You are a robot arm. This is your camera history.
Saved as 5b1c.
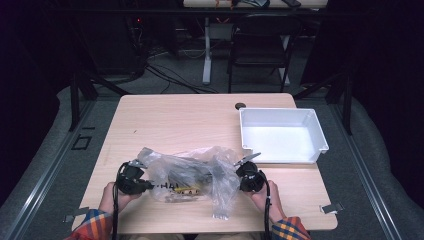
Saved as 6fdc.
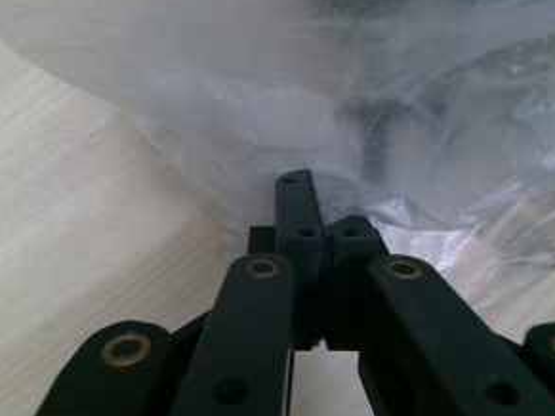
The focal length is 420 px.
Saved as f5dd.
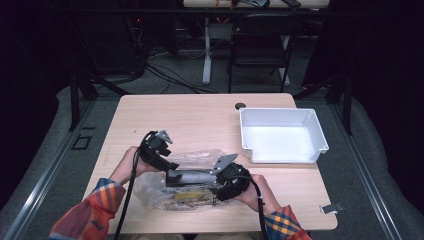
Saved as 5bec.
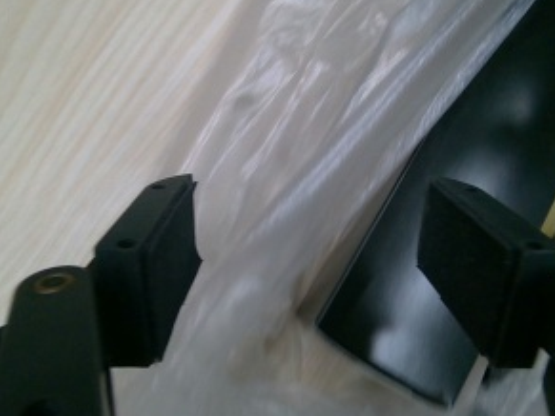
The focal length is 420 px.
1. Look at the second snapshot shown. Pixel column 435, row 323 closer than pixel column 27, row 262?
yep
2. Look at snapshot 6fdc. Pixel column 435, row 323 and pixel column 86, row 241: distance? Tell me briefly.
Around 8.8 cm, point to point.
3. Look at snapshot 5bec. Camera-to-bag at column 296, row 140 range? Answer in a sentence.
It's roughly 19.1 cm from the lens.
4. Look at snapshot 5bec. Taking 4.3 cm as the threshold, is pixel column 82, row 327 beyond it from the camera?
yep
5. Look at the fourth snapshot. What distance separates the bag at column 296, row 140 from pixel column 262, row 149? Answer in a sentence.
The distance is about 1.6 cm.
